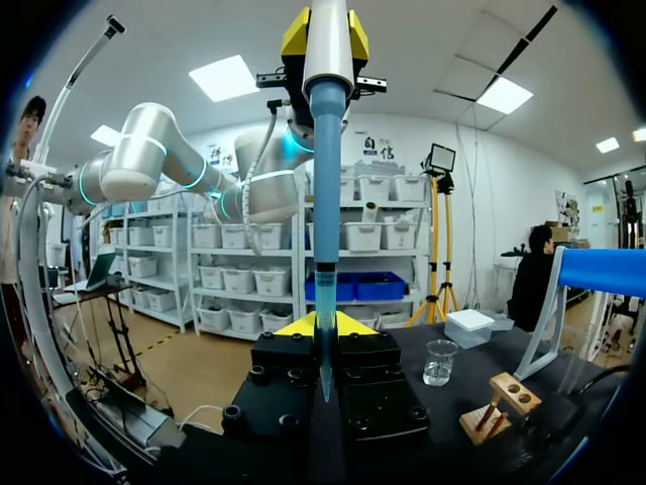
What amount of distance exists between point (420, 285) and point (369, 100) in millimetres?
2163

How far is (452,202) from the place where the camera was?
87.30 inches

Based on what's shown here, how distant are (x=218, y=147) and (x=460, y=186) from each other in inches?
125.38

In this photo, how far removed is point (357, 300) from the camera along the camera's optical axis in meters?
1.711

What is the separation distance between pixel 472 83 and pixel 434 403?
100.87 inches

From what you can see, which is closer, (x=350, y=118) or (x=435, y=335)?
(x=435, y=335)

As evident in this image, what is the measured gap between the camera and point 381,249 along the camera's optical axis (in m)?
1.838

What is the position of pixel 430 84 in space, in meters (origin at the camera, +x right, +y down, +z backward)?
(1.072, -1.574, -1.604)

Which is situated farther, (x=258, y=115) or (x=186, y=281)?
(x=258, y=115)

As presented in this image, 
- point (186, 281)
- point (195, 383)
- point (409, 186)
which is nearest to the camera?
point (195, 383)

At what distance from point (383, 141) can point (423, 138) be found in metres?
0.545

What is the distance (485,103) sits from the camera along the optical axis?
1.628 m

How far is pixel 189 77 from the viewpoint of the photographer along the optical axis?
1.337 m

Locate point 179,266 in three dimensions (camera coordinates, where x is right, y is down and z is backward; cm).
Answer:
(-196.7, 40.1, -231.9)

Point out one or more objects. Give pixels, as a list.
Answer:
- clear test tube (323, 304)

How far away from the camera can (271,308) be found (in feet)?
6.826

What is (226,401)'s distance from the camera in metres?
0.958

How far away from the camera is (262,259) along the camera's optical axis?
2272mm
